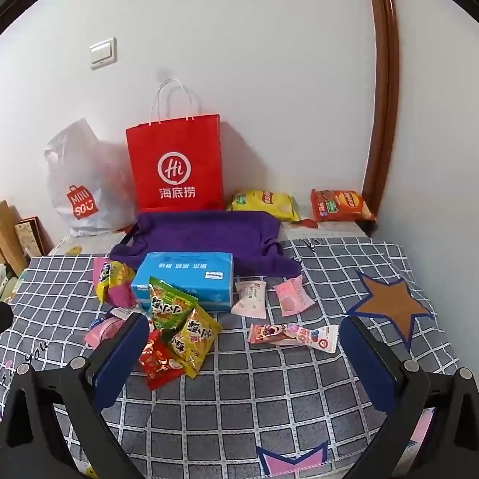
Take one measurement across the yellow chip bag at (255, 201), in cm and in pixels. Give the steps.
Actual size: about 16.3 cm
Opposite edges: (234, 197), (293, 209)
Size in the image = sqrt((293 - 234)^2 + (209 - 197)^2) = 60 px
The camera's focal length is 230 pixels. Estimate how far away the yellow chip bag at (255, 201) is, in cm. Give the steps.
Distance from the camera = focal length * actual size / size in the image = 230 * 16.3 / 60 = 62.5 cm
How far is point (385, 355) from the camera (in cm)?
6.3
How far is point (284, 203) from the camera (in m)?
0.605
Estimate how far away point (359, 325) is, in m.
0.083
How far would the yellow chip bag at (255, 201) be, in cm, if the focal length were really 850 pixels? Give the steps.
Distance from the camera = focal length * actual size / size in the image = 850 * 16.3 / 60 = 230.9 cm
